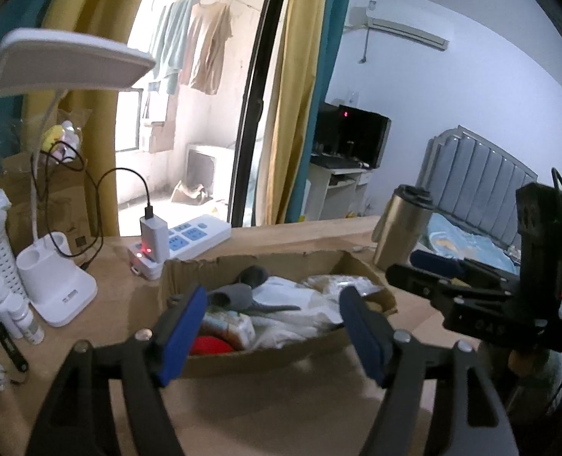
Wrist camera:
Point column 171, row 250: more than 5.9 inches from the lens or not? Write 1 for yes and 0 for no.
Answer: 1
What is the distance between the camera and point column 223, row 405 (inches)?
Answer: 6.8
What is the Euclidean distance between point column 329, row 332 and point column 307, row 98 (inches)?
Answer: 39.8
